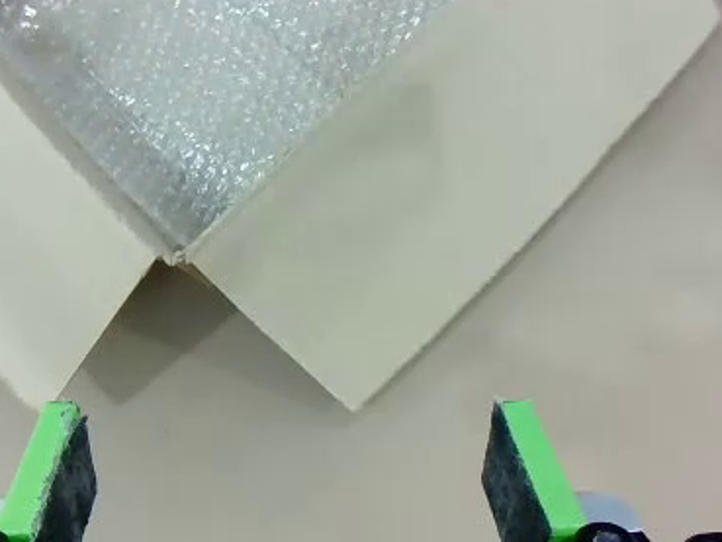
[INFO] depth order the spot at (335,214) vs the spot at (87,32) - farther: The spot at (87,32).
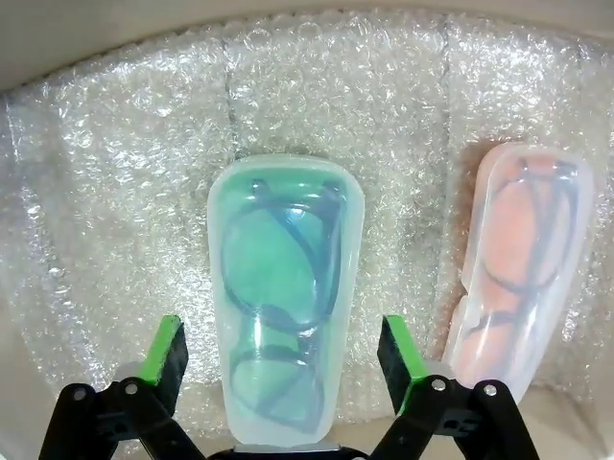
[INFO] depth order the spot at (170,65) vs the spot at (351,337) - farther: The spot at (351,337).
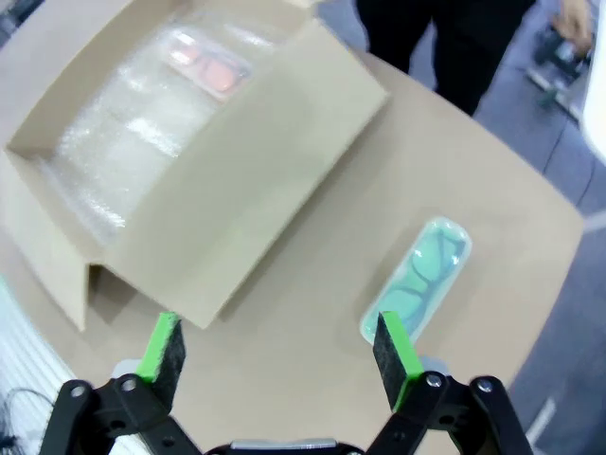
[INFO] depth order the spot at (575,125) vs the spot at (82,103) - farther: The spot at (575,125).
